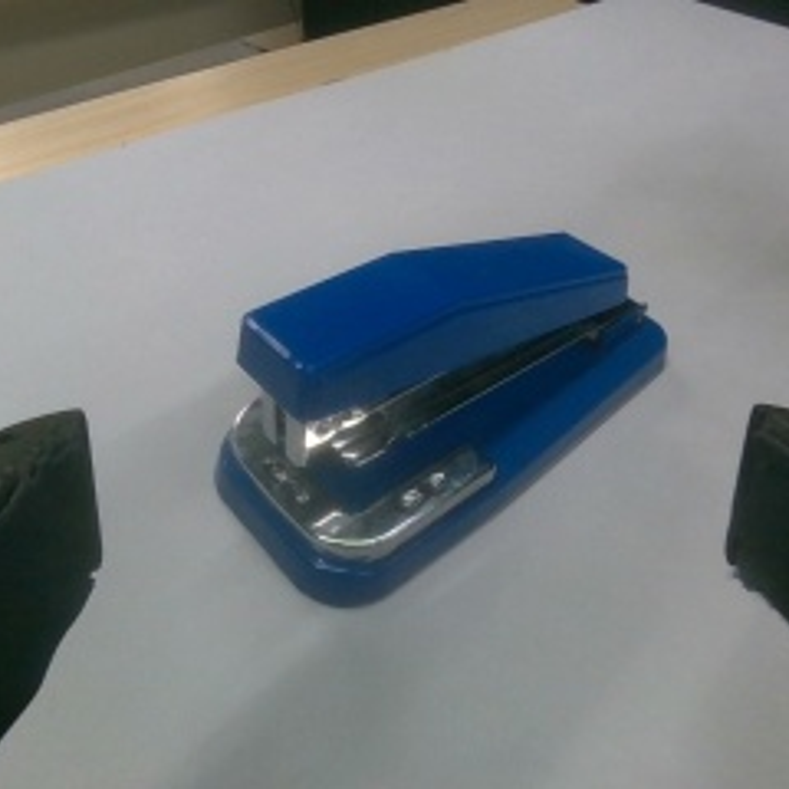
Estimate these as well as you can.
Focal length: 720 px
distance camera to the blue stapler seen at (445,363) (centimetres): 15.5
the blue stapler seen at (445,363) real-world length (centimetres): 11.5
